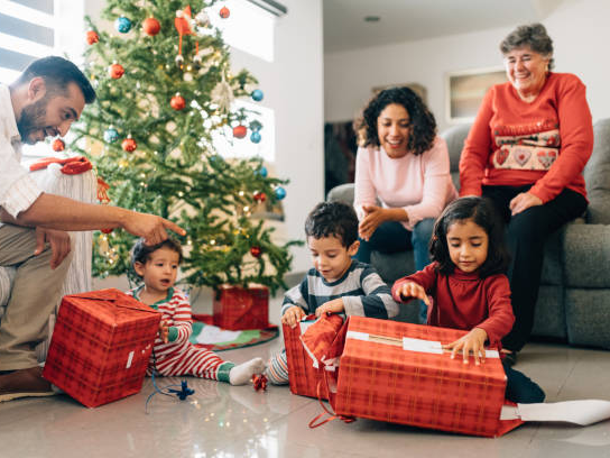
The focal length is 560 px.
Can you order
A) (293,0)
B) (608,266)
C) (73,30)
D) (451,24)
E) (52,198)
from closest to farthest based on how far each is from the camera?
1. (52,198)
2. (608,266)
3. (73,30)
4. (293,0)
5. (451,24)

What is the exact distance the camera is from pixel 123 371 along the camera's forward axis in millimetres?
1531

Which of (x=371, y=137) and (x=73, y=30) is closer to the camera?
(x=371, y=137)

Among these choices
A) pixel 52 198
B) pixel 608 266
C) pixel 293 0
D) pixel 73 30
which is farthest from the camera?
pixel 293 0

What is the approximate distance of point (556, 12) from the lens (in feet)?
19.6

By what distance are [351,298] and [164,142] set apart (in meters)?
1.43

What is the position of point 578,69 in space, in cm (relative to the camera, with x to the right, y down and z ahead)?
(287, -168, 587)

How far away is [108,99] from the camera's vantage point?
7.96 ft

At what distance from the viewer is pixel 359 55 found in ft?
23.1

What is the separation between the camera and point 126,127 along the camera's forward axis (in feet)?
7.99

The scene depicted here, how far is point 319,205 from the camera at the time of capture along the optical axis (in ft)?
5.69

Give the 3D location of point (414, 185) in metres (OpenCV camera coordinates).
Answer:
(0.44, -0.18, 2.27)

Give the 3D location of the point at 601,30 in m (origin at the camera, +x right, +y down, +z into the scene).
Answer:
(3.07, -2.05, 5.77)

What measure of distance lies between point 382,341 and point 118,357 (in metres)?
0.70

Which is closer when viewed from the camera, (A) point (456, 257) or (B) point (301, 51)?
(A) point (456, 257)

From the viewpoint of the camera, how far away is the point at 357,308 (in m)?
1.55

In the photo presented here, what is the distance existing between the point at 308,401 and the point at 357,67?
6099 millimetres

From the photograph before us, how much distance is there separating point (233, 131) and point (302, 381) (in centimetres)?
139

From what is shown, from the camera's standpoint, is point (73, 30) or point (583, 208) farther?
point (73, 30)

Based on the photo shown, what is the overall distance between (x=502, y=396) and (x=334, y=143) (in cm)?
534

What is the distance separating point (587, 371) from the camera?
1864mm

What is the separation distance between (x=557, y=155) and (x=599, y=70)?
14.0 ft

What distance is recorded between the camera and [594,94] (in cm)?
579
